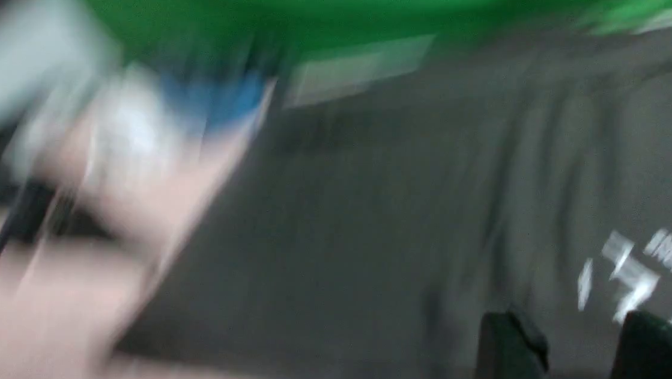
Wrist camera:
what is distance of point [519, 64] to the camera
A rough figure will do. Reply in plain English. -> Estimated at 63 cm.
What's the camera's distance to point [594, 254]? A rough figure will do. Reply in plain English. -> Roughly 41 cm from the viewpoint.
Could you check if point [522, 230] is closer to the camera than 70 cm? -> yes
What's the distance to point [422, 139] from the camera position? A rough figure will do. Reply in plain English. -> I'd say 60 cm.
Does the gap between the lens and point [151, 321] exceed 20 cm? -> yes
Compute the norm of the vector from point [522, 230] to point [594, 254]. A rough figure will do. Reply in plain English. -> About 6 cm apart.
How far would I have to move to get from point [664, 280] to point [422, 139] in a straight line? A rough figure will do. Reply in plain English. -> I'd say 29 cm.
